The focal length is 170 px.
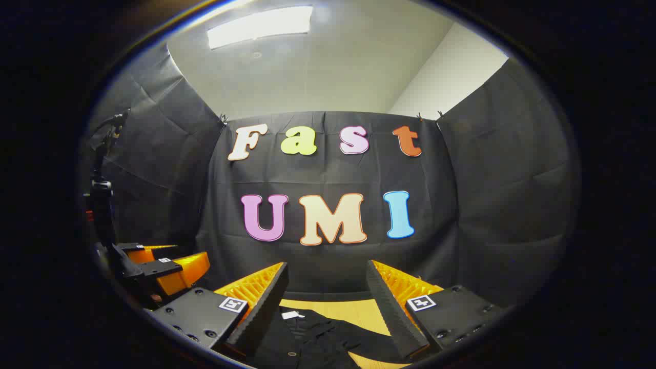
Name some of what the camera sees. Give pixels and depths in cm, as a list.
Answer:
- tan table (359,310): 58.5 cm

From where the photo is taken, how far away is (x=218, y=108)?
1993 millimetres

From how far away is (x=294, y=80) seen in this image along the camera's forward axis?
1.746 meters

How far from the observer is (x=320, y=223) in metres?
0.893

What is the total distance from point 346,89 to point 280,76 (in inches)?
38.95

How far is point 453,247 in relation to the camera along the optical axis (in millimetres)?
791

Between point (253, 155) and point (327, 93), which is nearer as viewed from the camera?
point (253, 155)

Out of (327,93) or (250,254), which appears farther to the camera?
(327,93)

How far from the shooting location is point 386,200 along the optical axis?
0.891 m

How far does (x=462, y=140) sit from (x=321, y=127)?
0.992 m

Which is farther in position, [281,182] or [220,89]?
[220,89]

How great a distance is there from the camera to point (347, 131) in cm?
103.7

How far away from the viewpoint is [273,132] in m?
1.050

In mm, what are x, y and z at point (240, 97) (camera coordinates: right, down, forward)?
(-1291, -1794, 1878)

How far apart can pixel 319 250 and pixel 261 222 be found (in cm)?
37.4

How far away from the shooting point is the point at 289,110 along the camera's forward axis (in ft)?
7.779

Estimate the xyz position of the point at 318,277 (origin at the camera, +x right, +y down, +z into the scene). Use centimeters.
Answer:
(-3.3, 47.9, 84.1)

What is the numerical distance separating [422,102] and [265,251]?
2325mm
